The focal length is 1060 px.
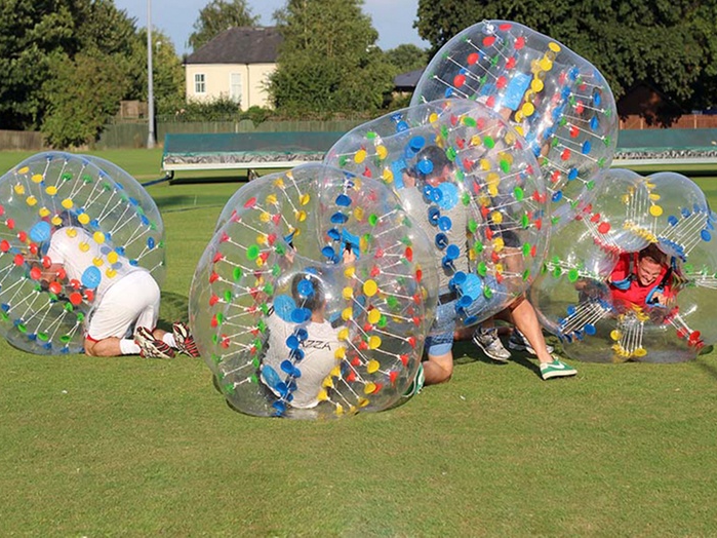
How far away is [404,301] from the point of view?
17.7 ft

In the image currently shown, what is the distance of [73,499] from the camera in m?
4.55

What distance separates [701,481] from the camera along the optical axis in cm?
461

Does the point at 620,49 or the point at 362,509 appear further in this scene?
the point at 620,49

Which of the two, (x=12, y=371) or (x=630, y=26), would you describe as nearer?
(x=12, y=371)

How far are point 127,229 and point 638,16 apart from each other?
129 feet

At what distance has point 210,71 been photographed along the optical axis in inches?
2980

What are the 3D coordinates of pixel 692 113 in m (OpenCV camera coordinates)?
(16.21, -7.54, 51.12)

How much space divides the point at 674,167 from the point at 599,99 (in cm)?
2289

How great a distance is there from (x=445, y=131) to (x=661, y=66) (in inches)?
1555

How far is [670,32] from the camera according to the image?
140ft

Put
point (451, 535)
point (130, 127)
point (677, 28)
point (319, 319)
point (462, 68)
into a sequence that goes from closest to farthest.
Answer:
1. point (451, 535)
2. point (319, 319)
3. point (462, 68)
4. point (677, 28)
5. point (130, 127)

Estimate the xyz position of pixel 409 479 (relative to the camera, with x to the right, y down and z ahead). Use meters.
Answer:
(0.23, 0.93, 4.71)

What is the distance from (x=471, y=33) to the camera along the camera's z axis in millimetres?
6858

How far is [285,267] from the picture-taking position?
5.38 metres

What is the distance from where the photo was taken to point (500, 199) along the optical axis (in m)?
5.85

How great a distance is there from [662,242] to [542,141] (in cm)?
102

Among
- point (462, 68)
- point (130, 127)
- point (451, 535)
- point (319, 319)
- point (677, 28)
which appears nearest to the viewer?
point (451, 535)

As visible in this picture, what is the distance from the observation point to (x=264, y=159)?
24159 millimetres

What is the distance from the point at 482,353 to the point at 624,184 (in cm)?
150

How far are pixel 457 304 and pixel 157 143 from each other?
51.3 meters

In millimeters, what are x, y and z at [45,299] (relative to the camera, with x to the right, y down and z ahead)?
(-2096, 203, 7179)
